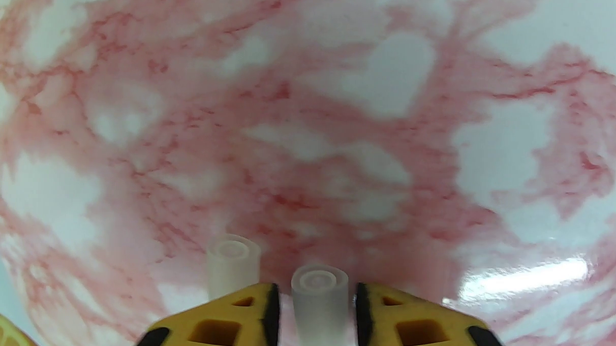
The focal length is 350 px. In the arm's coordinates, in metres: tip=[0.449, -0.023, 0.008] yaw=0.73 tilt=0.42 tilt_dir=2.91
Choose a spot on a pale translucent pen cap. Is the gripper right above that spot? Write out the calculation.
Pale translucent pen cap: at (318, 321)
Going straight down, the gripper lands at: (298, 286)
Offset right in the picture ≈ 0.007 m
Offset up in the picture ≈ -0.010 m
Picture right, in the arm's axes = (cos(yaw), sin(yaw)) = (cos(0.73), sin(0.73)) = (0.745, 0.667)
Picture up, in the arm's axes = (-sin(yaw), cos(yaw)) = (-0.667, 0.745)
Move = offset right · picture right + offset up · picture up = 0.007 · (0.745, 0.667) + (-0.010) · (-0.667, 0.745) = (0.012, -0.003) m
Target = tip + move = (0.449, -0.023) + (0.012, -0.003) = (0.461, -0.026) m
Distance to move = √(0.012² + (-0.003)²) = 0.012 m
Lined up (within 0.02 m)? 0.012 < 0.02, so yes
